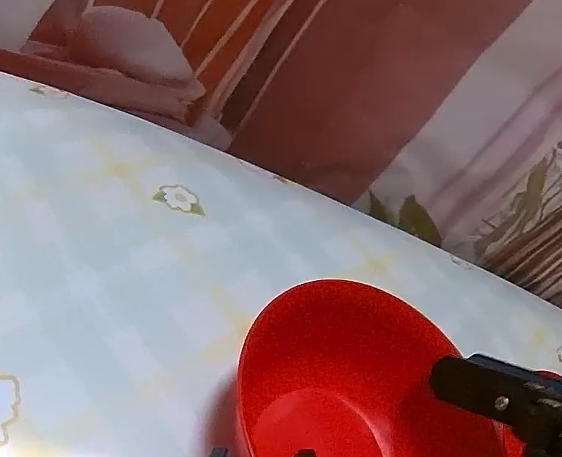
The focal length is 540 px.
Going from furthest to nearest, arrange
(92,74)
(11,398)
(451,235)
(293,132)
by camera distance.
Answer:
(451,235), (293,132), (92,74), (11,398)

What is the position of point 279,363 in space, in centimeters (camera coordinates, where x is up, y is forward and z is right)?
(-5.1, 20.1, 0.0)

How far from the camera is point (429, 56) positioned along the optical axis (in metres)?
0.34

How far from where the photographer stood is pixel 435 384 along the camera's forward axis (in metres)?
0.20

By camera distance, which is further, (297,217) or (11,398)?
(297,217)

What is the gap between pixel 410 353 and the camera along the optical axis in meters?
0.21

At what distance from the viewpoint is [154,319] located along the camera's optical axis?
0.709 ft

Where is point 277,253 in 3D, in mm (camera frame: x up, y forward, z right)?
(-13, 280, -2)

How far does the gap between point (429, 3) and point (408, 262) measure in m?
0.17

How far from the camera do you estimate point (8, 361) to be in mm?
173

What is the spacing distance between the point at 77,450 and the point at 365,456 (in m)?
0.11

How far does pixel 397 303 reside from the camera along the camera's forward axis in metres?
0.21

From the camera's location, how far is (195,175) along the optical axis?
291 millimetres

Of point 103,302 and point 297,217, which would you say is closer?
point 103,302

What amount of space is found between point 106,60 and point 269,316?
24.9cm

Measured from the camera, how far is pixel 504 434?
188 millimetres

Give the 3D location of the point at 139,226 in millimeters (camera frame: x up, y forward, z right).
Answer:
(2, 246, -65)

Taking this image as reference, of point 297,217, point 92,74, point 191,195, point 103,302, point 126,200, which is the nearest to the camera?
point 103,302

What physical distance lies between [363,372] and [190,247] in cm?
9.9

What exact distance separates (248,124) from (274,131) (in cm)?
1.9

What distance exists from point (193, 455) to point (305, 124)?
0.27 meters

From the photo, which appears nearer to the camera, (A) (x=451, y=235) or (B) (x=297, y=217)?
(B) (x=297, y=217)

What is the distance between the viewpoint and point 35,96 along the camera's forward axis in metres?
0.28
